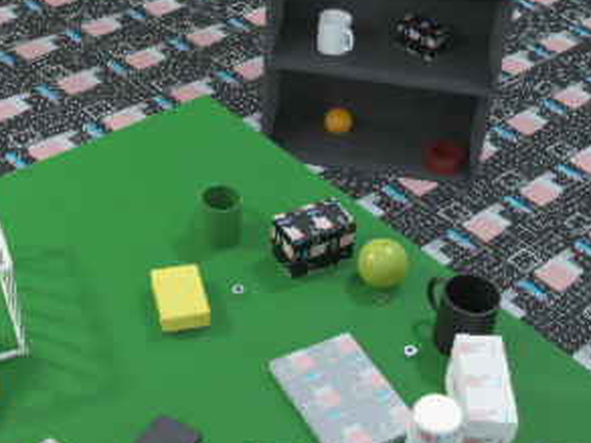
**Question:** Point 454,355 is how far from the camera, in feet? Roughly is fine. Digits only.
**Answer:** 5

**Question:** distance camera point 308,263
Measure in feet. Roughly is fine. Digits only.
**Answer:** 5

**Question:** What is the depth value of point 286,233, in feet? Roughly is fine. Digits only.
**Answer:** 5

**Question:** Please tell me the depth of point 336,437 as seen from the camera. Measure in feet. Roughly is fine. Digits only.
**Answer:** 4

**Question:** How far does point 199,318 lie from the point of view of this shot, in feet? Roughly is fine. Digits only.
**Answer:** 5

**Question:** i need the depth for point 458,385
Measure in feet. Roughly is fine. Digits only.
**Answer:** 4

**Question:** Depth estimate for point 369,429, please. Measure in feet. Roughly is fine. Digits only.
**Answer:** 4

